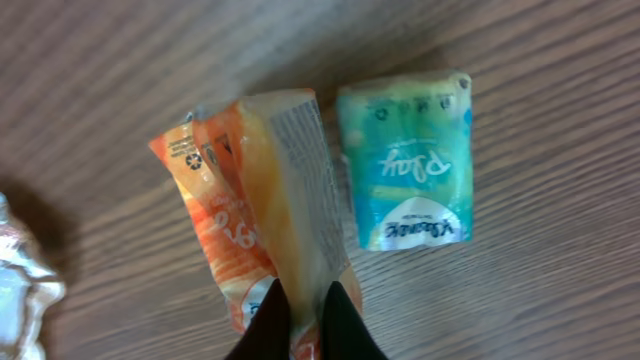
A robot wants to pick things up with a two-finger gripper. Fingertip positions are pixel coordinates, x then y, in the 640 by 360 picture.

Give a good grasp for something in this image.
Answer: [[317, 161], [479, 143]]

